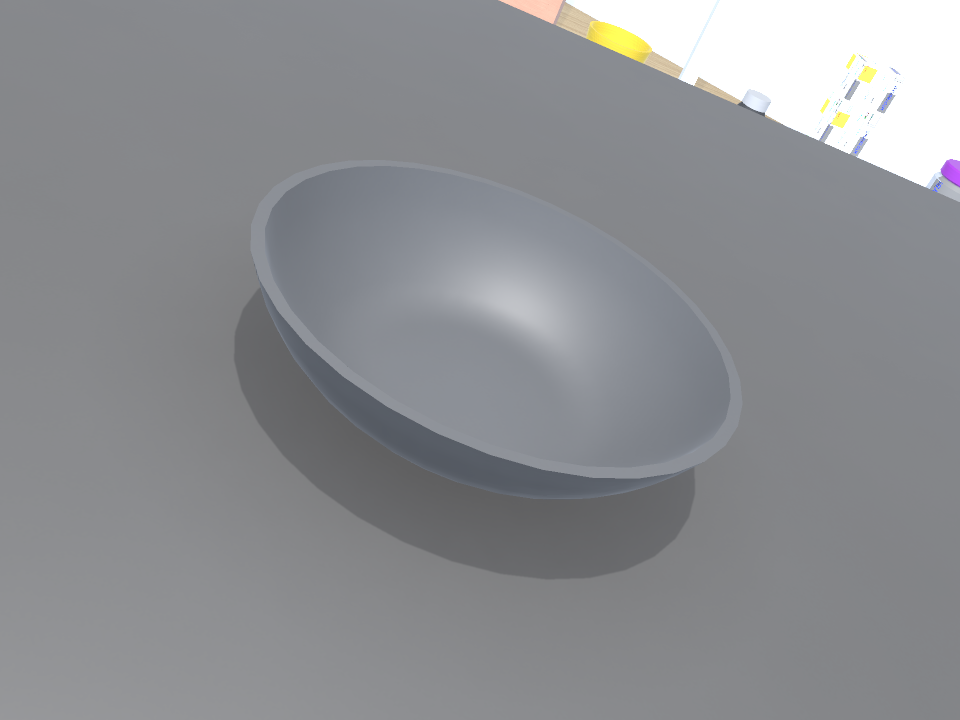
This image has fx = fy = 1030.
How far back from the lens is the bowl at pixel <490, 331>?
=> About 27.4 centimetres
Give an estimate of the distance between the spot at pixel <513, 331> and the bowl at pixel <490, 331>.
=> About 0.7 centimetres
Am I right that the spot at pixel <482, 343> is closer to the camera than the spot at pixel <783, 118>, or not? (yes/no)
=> Yes
